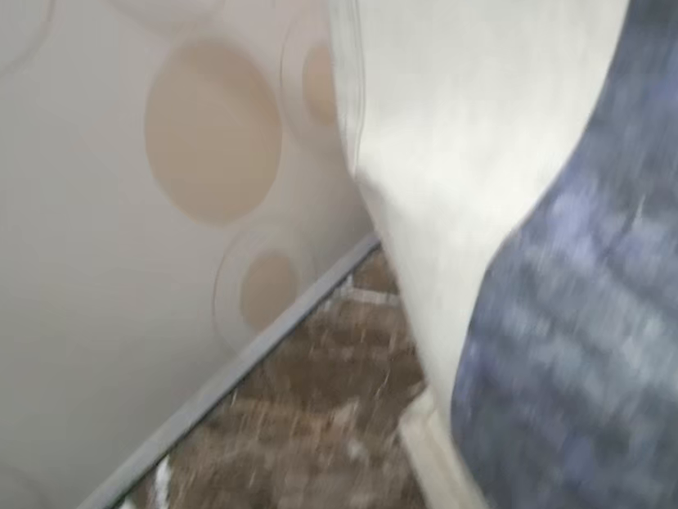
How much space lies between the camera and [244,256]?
1.366ft

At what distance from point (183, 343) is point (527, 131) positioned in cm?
29.3

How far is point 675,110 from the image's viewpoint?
0.105m

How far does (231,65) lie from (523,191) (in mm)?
284

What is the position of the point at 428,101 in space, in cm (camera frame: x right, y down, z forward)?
(2.8, -4.4, 16.9)

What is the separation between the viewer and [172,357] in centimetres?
38.0

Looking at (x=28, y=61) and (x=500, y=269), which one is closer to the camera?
(x=500, y=269)

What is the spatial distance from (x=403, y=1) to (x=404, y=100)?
0.087 feet

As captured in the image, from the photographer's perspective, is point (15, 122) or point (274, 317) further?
point (274, 317)

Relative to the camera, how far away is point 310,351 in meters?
0.341

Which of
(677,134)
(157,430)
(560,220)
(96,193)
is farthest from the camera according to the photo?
(157,430)

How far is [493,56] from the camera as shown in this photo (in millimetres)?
149

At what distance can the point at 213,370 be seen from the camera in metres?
0.406

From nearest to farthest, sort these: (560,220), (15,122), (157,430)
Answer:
(560,220), (15,122), (157,430)

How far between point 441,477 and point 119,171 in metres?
0.226

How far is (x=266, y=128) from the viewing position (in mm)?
417

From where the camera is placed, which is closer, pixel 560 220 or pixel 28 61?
pixel 560 220

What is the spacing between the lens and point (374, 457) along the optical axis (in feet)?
0.870

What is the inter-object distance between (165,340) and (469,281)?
262 mm

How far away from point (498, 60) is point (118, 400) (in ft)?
0.955

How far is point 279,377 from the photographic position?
32.9cm

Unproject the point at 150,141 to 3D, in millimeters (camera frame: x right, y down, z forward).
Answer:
(-96, -57, 349)

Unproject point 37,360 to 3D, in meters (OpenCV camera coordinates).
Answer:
(-0.137, 0.049, 0.318)
